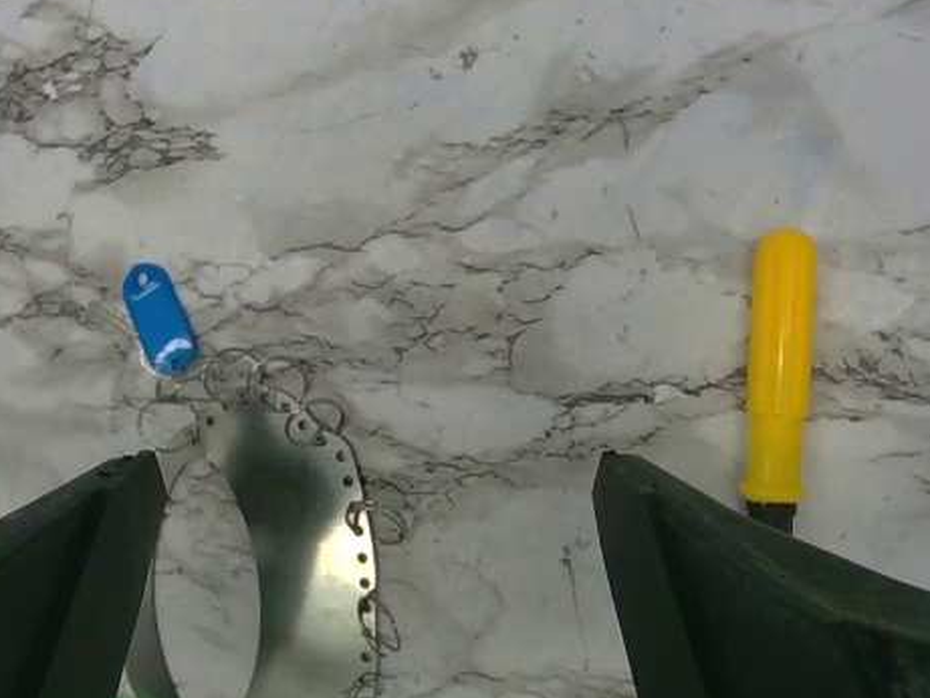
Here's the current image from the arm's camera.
How long is the blue key located at x=152, y=303 physically? (in metres) Leave out the unit.
0.047
Give me the range from the camera to the blue key located at x=152, y=303. (in metres) Leave out the unit.
0.320
